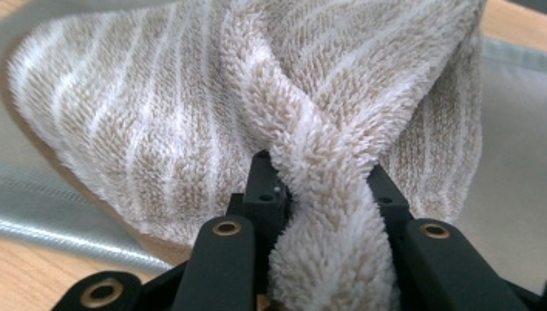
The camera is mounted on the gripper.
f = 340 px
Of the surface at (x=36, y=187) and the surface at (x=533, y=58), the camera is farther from the surface at (x=533, y=58).
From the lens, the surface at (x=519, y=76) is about 0.28m away.
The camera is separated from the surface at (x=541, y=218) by 0.18m.
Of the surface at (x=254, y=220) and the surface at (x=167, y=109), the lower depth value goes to the surface at (x=254, y=220).
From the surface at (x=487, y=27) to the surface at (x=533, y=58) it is 0.06m.
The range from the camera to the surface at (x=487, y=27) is 0.34m.
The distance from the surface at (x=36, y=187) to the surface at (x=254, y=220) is 0.13m.
